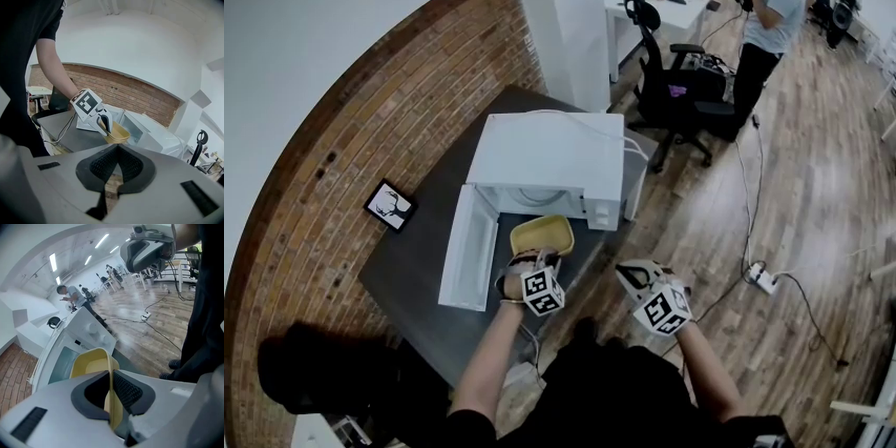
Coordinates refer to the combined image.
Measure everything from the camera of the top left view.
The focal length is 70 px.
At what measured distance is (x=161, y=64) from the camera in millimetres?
635

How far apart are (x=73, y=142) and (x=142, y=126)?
1.397 feet

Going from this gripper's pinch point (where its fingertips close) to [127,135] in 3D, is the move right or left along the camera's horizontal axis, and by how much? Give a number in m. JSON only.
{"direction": "right", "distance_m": 0.071}

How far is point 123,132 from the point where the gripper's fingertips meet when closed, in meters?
0.252

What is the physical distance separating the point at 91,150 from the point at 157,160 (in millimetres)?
83

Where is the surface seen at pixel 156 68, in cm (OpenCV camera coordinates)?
(58.3, -58.8, 66.4)

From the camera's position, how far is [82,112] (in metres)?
0.192

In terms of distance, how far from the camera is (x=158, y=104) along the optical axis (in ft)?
2.834

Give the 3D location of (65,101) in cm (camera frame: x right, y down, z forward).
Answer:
(-84.8, -18.4, 110.0)

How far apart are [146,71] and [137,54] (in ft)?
0.887

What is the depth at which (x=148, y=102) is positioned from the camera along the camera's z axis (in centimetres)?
90.3

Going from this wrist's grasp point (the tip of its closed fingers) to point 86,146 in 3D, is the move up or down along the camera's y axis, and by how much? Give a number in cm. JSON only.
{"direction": "down", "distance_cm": 16.2}

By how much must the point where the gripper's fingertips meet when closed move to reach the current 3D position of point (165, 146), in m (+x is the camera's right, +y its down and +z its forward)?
(0.174, 0.069, 0.062)

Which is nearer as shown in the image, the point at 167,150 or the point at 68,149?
the point at 167,150

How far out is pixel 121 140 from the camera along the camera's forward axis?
27.2 cm

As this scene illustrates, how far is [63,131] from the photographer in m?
0.434

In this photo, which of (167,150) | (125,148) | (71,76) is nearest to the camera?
(125,148)

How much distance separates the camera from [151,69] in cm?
69.0

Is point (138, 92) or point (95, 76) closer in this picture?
point (138, 92)

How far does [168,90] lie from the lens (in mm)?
675

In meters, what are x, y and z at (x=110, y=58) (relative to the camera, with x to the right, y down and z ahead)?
(-0.047, -0.763, 0.803)

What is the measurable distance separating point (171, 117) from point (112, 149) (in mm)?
1227

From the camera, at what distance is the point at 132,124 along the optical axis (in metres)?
0.579

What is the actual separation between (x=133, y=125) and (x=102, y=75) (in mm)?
902

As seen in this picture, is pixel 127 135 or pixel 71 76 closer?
pixel 127 135

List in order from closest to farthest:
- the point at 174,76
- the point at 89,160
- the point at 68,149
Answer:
the point at 89,160 → the point at 68,149 → the point at 174,76

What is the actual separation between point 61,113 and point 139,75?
102.5 centimetres
